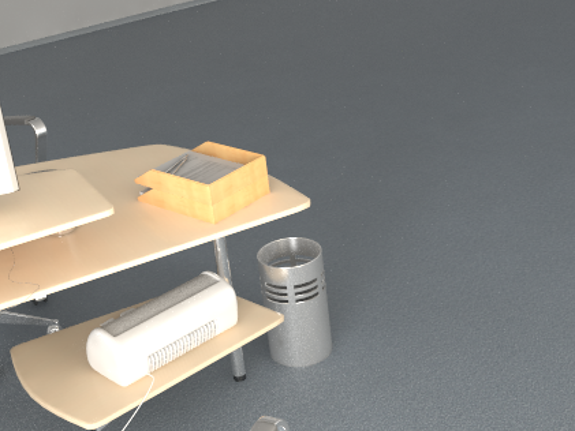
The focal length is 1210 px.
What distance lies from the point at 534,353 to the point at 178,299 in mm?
1162

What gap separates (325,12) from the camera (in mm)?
7455

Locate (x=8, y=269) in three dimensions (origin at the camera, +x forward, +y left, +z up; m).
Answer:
(3.16, 0.73, -0.14)

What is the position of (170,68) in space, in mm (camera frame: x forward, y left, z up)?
(6824, 663, 828)

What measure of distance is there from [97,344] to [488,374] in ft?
4.01

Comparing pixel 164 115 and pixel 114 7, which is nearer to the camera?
pixel 164 115

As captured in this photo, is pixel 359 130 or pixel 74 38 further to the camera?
pixel 74 38

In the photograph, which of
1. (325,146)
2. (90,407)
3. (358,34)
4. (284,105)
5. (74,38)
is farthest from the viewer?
(74,38)

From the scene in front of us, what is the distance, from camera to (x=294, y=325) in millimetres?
3857

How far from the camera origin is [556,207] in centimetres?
474

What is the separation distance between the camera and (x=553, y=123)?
18.1 feet

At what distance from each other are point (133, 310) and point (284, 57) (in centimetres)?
349

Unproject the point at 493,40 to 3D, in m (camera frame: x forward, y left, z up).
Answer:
(6.64, -1.12, 0.96)

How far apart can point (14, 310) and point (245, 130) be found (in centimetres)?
177

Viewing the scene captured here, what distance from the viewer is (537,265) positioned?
435 centimetres

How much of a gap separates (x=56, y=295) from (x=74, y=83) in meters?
2.48

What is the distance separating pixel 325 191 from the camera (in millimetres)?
5117

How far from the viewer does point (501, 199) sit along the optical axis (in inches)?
191

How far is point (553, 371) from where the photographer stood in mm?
3748

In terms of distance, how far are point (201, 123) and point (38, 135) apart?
2038 mm

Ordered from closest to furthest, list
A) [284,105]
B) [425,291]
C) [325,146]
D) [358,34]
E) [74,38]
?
[425,291] < [325,146] < [284,105] < [358,34] < [74,38]

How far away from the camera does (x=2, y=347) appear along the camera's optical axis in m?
4.25
